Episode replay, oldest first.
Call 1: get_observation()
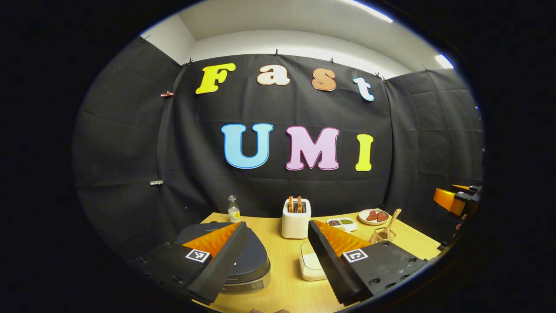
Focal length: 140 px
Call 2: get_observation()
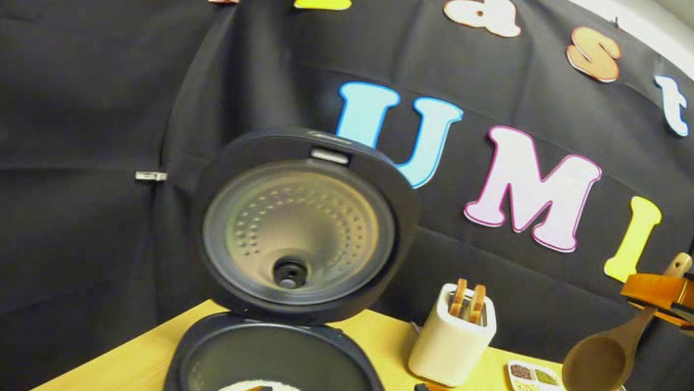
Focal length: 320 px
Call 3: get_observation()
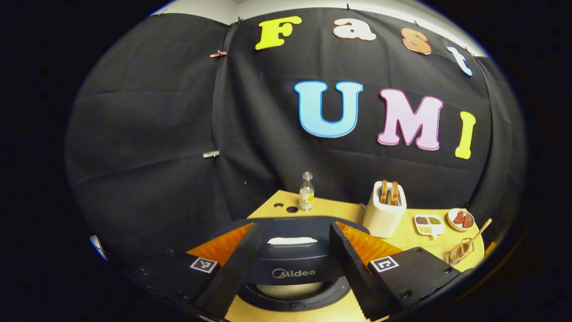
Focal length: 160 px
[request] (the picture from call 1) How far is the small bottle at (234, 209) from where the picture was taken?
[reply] 673 millimeters
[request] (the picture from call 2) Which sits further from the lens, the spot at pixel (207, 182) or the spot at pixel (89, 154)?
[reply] the spot at pixel (89, 154)
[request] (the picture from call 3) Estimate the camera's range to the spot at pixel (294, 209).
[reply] 663 millimeters
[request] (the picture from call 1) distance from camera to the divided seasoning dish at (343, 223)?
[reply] 623 millimeters
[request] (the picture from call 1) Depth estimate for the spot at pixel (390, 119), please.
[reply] 894 millimeters
